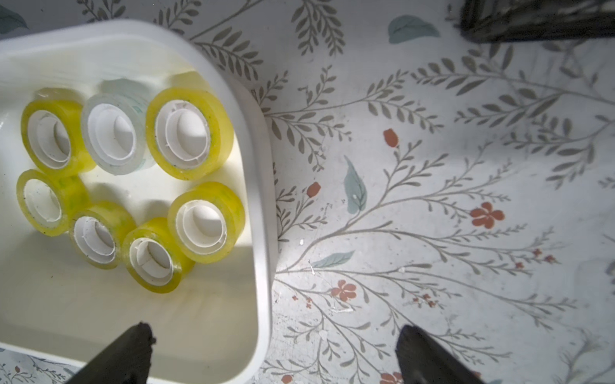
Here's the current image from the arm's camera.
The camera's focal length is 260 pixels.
**Which of the two, point (444, 272) or point (434, 353), is further from the camera?**
point (444, 272)

**From where this photo was taken, how far away is point (296, 110)? A rough figure will do. Write numbers in words.**
fifteen centimetres

**Tell me the distance from the camera to point (487, 115). A rough figure will do. Write numbers in words.**
fourteen centimetres

